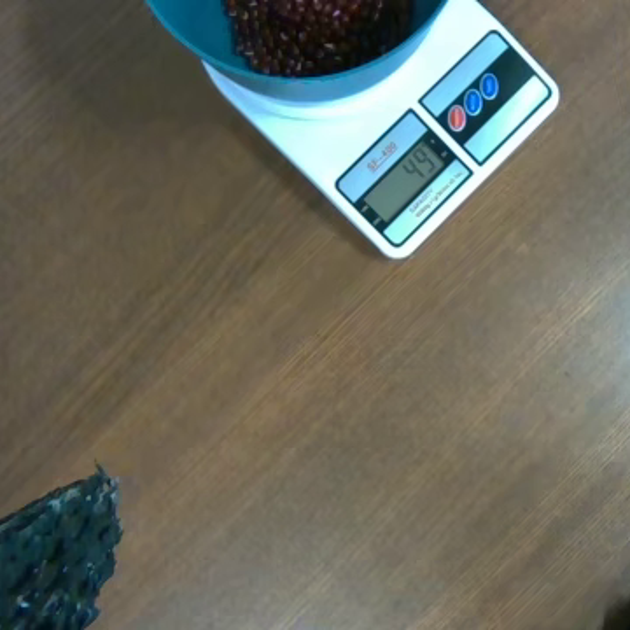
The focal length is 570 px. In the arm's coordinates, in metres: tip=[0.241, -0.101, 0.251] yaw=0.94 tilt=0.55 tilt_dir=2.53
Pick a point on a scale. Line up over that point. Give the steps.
Scale: pixel (433, 147)
Where the gripper would land: (392, 410)
Error right in the picture: about 0.024 m
Error up in the picture: about 0.161 m
Picture right, in the arm's axes = (cos(yaw), sin(yaw)) = (cos(0.94), sin(0.94)) = (0.590, 0.808)
Picture up, in the arm's axes = (-sin(yaw), cos(yaw)) = (-0.808, 0.590)
Move = error right * picture right + error up * picture up = 0.024 * (0.590, 0.808) + 0.161 * (-0.808, 0.590) = (-0.116, 0.114) m
Goal = tip + move = (0.241, -0.101) + (-0.116, 0.114) = (0.125, 0.013) m
Distance to move = sqrt((-0.116)^2 + 0.114^2) = 0.163 m
Lined up before the move (within 0.02 m)? 0.163 >= 0.02, so no
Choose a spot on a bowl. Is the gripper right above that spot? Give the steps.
Bowl: pixel (293, 44)
Where the gripper would land: (392, 410)
Error right in the picture: about -0.059 m
Error up in the picture: about 0.210 m
Picture right, in the arm's axes = (cos(yaw), sin(yaw)) = (cos(0.94), sin(0.94)) = (0.590, 0.808)
Picture up, in the arm's axes = (-sin(yaw), cos(yaw)) = (-0.808, 0.590)
Move = error right * picture right + error up * picture up = -0.059 * (0.590, 0.808) + 0.210 * (-0.808, 0.590) = (-0.204, 0.076) m
Goal = tip + move = (0.241, -0.101) + (-0.204, 0.076) = (0.037, -0.025) m
Distance to move = sqrt((-0.204)^2 + 0.076^2) = 0.218 m
Lined up (within 0.02 m)? 0.218 >= 0.02, so no
